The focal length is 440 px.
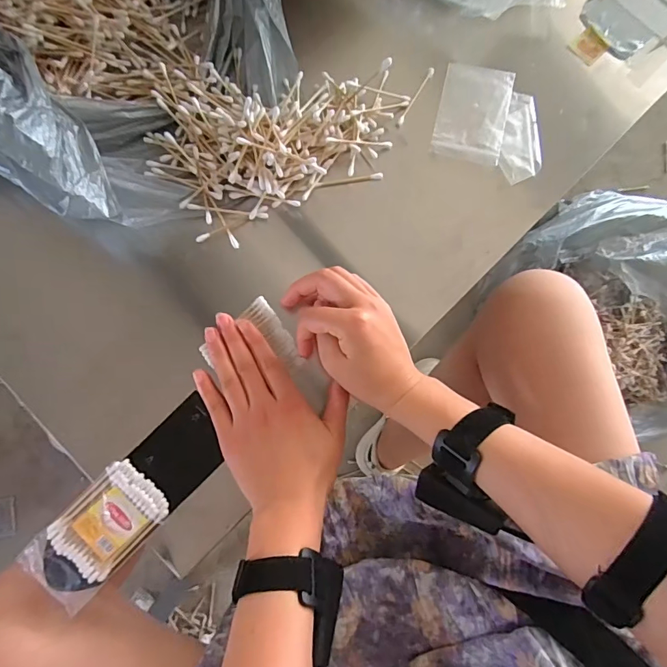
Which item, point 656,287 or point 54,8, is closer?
point 54,8

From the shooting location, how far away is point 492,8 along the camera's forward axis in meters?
0.418

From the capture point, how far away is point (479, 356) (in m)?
0.485

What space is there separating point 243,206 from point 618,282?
0.773 metres

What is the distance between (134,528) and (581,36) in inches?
24.89

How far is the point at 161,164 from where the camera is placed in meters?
0.401

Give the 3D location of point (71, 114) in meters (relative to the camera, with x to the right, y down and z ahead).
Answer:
(-0.212, -0.177, 0.354)

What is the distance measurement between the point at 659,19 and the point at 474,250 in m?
0.340

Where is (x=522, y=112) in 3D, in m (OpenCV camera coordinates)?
(0.188, -0.221, 0.436)

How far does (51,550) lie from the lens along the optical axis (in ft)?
1.124

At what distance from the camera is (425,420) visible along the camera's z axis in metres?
0.327

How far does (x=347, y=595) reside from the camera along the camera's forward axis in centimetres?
37.7

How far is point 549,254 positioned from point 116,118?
2.397 ft

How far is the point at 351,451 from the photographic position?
852 mm

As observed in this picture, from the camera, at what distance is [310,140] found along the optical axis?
15.80 inches

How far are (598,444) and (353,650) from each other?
277 mm

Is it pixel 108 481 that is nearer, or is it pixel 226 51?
pixel 108 481

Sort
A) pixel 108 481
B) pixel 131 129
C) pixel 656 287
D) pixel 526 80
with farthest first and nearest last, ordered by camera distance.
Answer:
1. pixel 656 287
2. pixel 526 80
3. pixel 131 129
4. pixel 108 481

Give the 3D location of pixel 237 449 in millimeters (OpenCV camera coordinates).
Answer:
(-77, 93, 351)

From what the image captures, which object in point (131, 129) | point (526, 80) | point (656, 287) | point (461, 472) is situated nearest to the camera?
point (461, 472)

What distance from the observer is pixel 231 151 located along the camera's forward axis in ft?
1.285

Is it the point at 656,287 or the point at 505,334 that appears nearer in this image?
the point at 505,334

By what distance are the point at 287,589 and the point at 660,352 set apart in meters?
0.909
